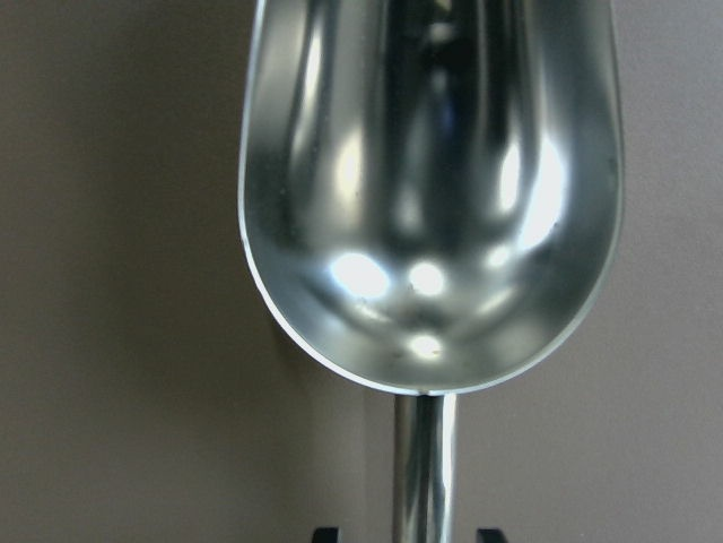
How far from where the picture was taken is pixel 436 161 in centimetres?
14.9

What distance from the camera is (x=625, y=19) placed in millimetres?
169

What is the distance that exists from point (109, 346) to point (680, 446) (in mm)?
215

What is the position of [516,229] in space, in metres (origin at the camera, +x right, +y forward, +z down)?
(0.045, 0.152, -0.012)

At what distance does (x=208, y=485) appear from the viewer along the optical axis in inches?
7.43

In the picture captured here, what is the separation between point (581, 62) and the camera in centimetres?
15.4

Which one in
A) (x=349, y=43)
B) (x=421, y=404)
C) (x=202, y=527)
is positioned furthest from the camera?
(x=202, y=527)

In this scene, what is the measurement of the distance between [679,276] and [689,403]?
0.05 metres

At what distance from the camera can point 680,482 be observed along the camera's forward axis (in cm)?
20.5

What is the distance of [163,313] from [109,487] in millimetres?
68

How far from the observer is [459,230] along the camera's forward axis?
0.15m

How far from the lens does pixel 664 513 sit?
0.21 m

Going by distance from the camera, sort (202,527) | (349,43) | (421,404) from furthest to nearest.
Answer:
(202,527), (421,404), (349,43)

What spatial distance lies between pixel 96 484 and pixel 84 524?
0.02m

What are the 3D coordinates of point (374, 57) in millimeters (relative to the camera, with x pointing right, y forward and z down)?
(3, 145, -59)

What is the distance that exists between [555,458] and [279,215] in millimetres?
139

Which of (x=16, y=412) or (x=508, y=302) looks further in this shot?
(x=16, y=412)

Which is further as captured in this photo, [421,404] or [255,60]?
[421,404]

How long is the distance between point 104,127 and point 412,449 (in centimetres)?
14.1

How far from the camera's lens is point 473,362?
0.490ft

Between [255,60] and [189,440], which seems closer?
[255,60]

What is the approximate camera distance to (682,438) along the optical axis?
20.1 cm

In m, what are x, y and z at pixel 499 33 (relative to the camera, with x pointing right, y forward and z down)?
(0.038, 0.145, -0.066)
